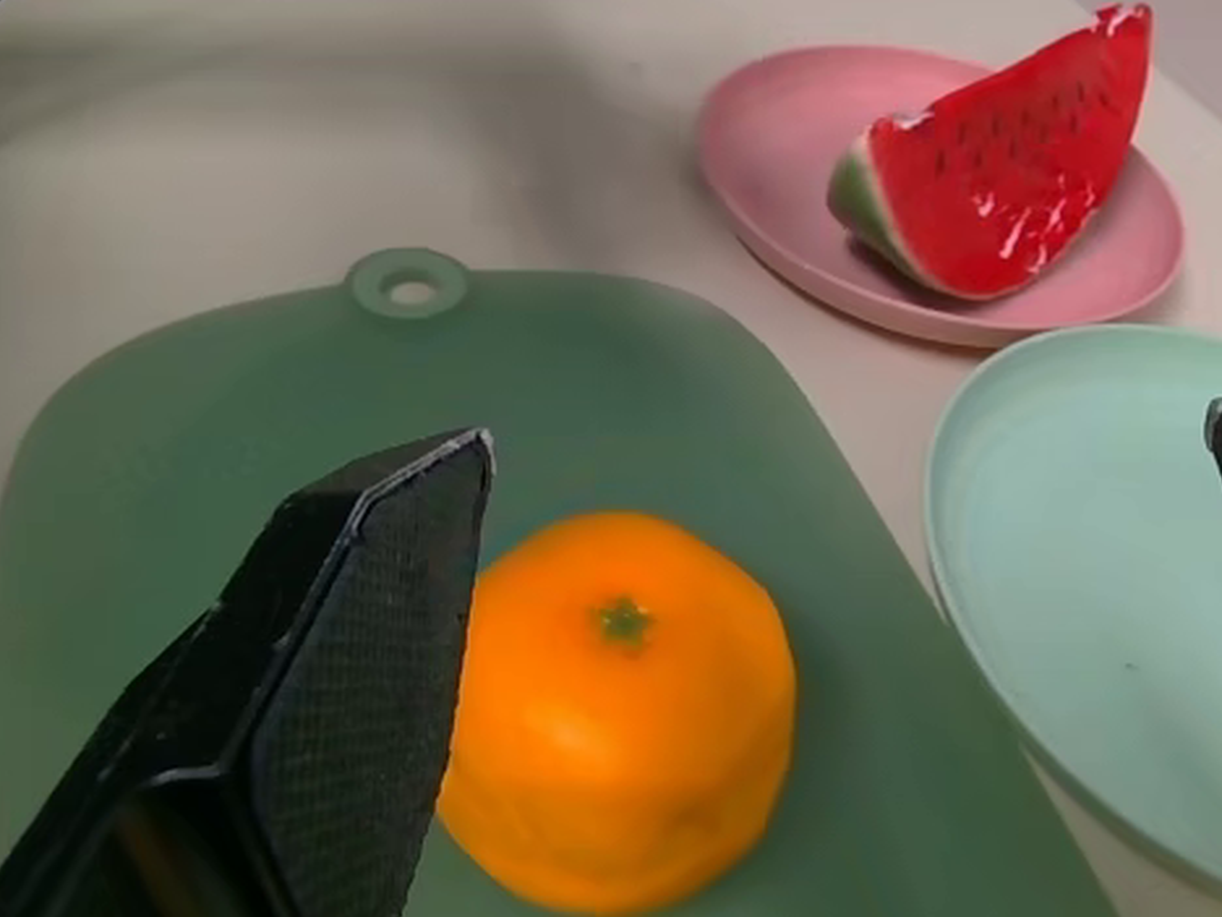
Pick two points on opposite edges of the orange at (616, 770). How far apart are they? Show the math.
True span: about 7.4 cm
Opposite edges: (592, 914), (660, 518)
Span in pixels = sqrt((660 - 592)^2 + (914 - 518)^2) = 402 px
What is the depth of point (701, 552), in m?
0.209
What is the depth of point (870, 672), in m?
0.255
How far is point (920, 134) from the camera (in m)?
0.346
